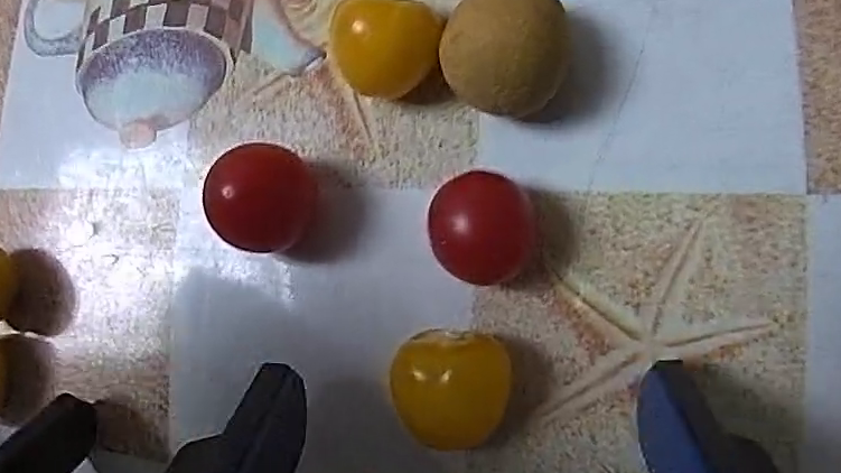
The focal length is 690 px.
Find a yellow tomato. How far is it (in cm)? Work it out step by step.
Location: (451, 377)
Endpoints: (390, 390), (510, 390)
Size in pixels = 510 - 390 = 120 px
Actual size: about 2.0 cm
Depth = focal length * actual size / size in pixels = 690 * 2.0 / 120 = 11.5 cm
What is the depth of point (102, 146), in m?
0.148
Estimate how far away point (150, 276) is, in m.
0.140
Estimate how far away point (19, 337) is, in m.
0.143
